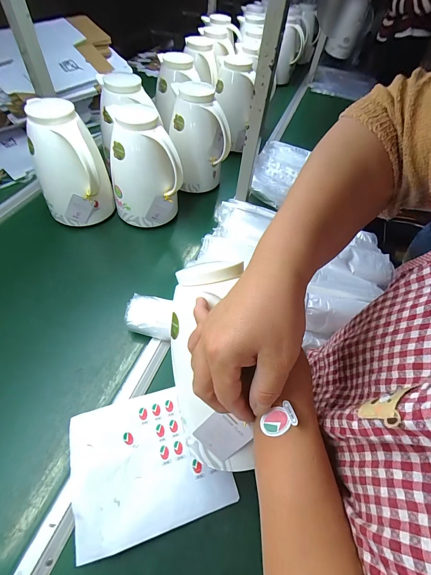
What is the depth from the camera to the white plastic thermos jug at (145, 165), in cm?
67.7
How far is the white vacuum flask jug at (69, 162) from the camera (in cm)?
64.8
